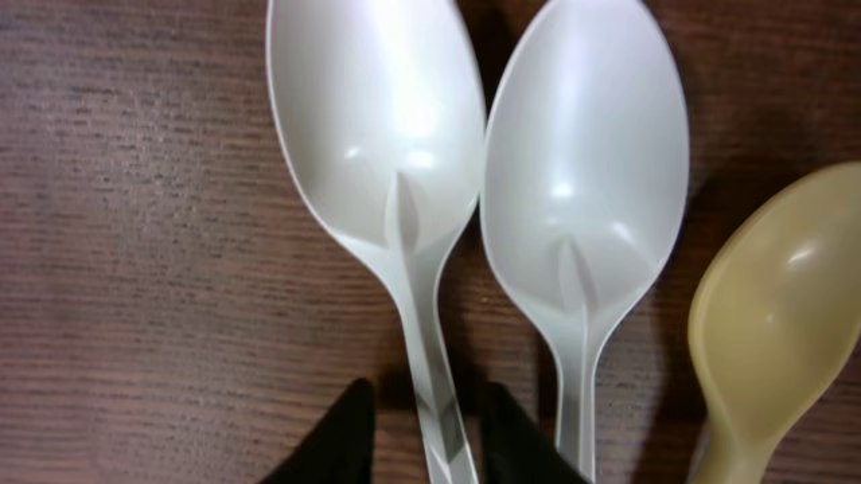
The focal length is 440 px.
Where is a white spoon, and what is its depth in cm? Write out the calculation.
Position in the image: (584, 192)
Edges: (481, 228), (671, 246)
Size in the image = √((671 - 481)² + (246 - 228)²) = 191 px
Physical size ≈ 3.6 cm
Depth = focal length · physical size / size in the image = 440 · 3.6 / 191 = 8.3 cm
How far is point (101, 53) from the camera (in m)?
0.089
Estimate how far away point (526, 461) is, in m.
0.061
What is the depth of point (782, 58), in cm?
8.6
